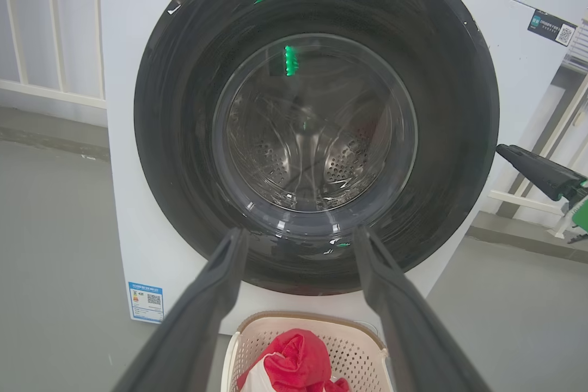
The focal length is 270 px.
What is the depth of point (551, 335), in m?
0.874
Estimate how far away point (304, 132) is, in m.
0.425
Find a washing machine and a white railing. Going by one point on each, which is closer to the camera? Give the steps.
Washing machine: pixel (313, 116), depth ~ 41.0 cm
White railing: pixel (61, 94), depth ~ 117.4 cm
Compare the depths: 41.0 < 117.4
Closer to the camera: washing machine
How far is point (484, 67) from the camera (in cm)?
29.3
